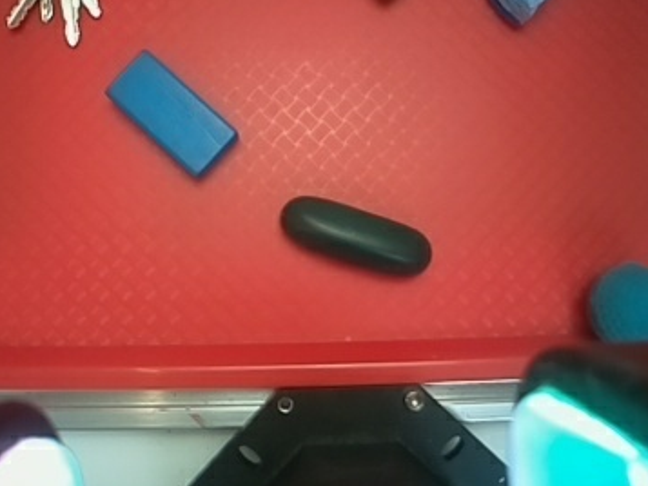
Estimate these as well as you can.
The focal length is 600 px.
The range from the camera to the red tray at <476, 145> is 31.9 cm.
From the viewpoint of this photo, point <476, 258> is 31.6 cm away.
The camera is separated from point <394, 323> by 31.3 cm.
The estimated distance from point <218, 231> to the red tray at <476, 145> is 14.3 cm.
